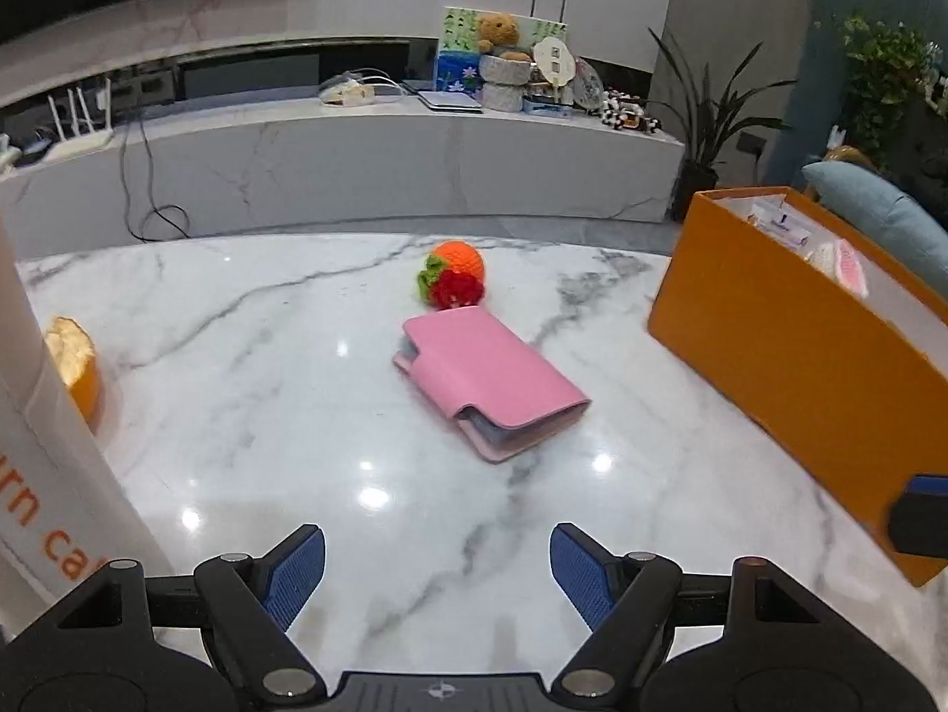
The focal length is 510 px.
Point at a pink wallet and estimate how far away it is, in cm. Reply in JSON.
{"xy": [489, 384], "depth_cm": 26.2}
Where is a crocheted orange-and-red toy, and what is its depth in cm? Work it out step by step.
Location: (455, 274)
Endpoints: (417, 278), (485, 270)
Apparent size = √((485 − 417)² + (278 − 270)²) = 68 px
Physical size ≈ 4.6 cm
Depth = focal length × physical size ÷ apparent size = 510 × 4.6 ÷ 68 = 34.5 cm
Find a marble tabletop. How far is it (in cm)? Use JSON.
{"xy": [276, 433], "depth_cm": 25.1}
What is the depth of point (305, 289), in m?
0.345
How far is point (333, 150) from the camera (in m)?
1.118
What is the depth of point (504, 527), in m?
0.225
